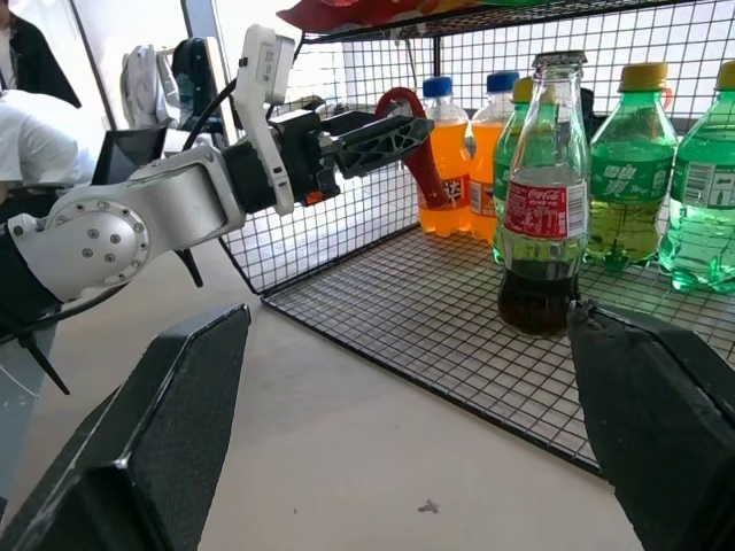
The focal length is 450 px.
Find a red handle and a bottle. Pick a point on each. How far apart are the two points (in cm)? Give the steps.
Red handle: at (419, 163), depth ≈ 34.9 cm
Bottle: at (547, 203), depth ≈ 27.6 cm
Difference in the image plane ≈ 8.1 cm
Depth difference = 34.9 - 27.6 = 7.3 cm
Total distance = √(difference in the image plane² + depth difference²) = √(8.1² + 7.3²) = 10.9 cm
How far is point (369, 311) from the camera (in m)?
0.36
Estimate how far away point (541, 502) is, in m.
0.20
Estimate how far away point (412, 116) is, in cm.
31.2
